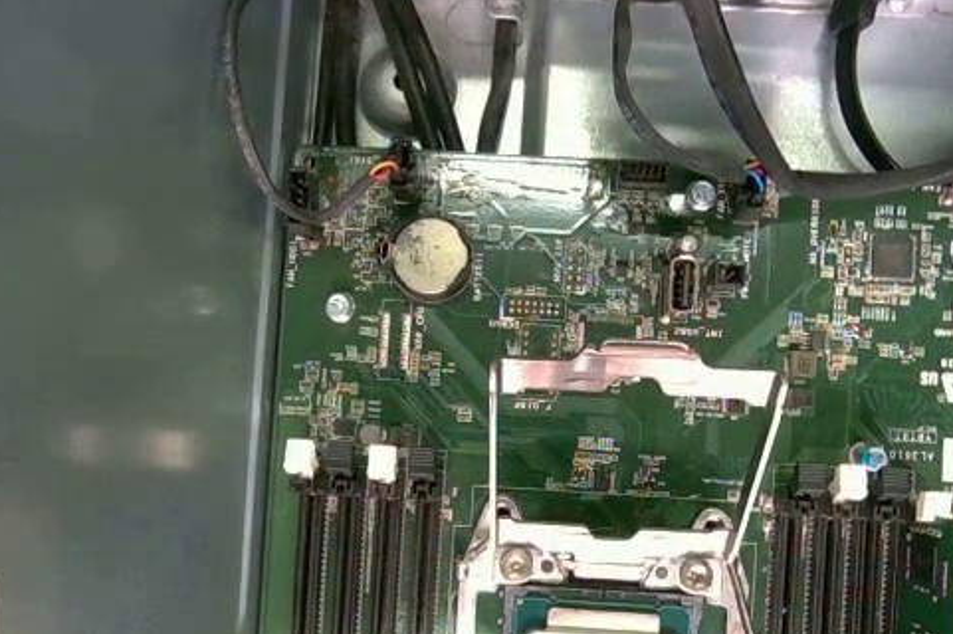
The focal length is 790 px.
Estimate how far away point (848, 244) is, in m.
0.208
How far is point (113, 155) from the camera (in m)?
0.132
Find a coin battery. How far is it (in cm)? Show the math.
Location: (423, 256)
Edge pixels: (402, 229), (459, 287)
Apparent span = sqrt((459 - 402)^2 + (287 - 229)^2) = 81 px
Actual span: about 2.1 cm
Distance = focal length * actual span / apparent span = 790 * 2.1 / 81 = 20.5 cm
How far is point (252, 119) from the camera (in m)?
0.191
